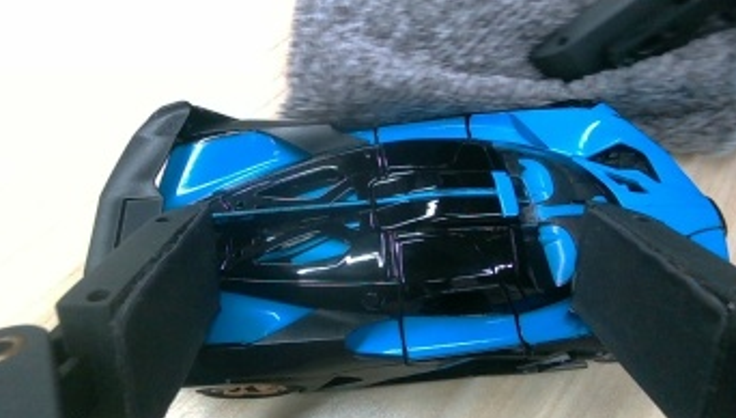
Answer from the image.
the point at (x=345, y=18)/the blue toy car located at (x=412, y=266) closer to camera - the blue toy car located at (x=412, y=266)
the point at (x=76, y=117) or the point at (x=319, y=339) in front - the point at (x=319, y=339)
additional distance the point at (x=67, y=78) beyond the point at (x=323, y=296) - 66 millimetres
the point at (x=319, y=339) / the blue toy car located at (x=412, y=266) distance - 25 millimetres
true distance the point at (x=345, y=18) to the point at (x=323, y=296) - 78 millimetres
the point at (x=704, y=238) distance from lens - 103 millimetres
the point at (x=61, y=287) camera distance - 127 millimetres
